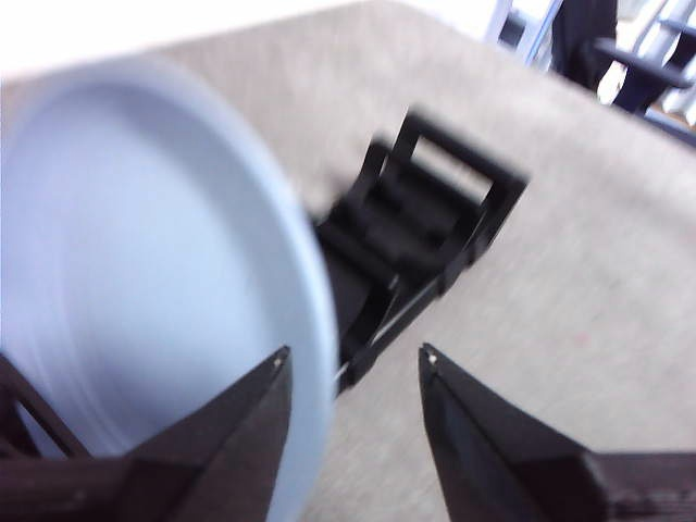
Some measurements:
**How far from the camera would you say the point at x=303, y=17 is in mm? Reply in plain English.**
The depth is 695 millimeters.

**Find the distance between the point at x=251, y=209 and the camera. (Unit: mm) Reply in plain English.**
That's 172 millimeters.

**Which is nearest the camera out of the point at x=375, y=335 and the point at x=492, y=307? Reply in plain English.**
The point at x=375, y=335 sits closer.

